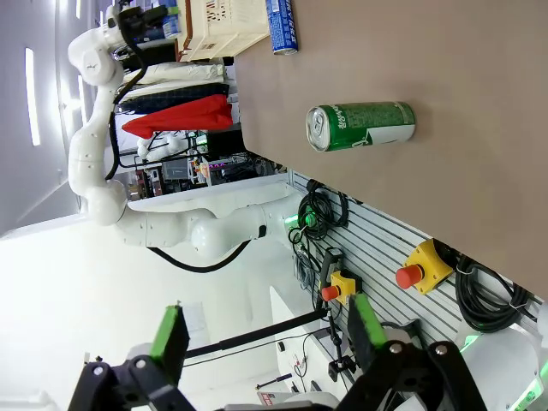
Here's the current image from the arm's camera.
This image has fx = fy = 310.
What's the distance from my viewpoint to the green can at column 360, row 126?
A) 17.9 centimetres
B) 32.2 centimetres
B)
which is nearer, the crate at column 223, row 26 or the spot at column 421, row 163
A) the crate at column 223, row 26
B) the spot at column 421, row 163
B)
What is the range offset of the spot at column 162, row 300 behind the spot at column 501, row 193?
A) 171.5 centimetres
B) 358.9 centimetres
A)
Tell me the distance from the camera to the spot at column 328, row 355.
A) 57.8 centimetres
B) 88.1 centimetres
B)
